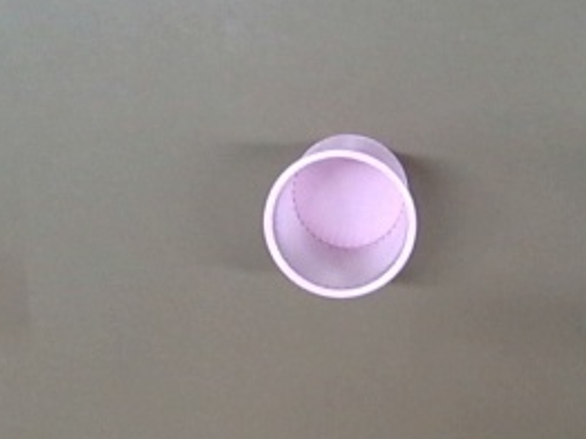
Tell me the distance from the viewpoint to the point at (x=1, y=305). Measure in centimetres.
65.4 cm

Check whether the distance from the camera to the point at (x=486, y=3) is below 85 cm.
yes

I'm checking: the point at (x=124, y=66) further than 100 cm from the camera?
no

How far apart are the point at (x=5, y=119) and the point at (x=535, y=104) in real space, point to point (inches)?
14.4 in

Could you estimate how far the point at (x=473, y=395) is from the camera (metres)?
0.627 m

